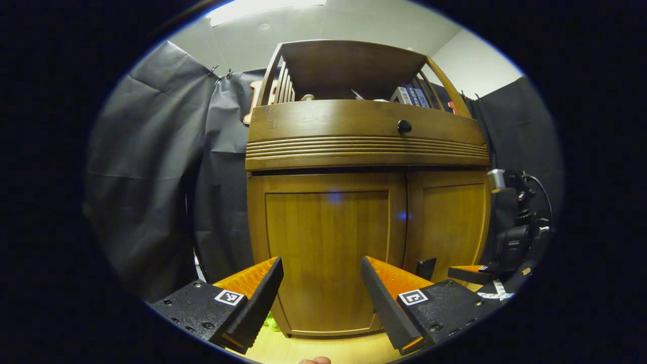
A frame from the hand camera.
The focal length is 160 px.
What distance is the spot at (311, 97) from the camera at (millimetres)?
That's 510 millimetres.
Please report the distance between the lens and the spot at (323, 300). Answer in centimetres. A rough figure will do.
Roughly 25 centimetres.
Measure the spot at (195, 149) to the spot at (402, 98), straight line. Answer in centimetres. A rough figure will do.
I get 84 centimetres.
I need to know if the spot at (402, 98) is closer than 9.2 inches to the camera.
no
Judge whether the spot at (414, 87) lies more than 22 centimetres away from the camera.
yes
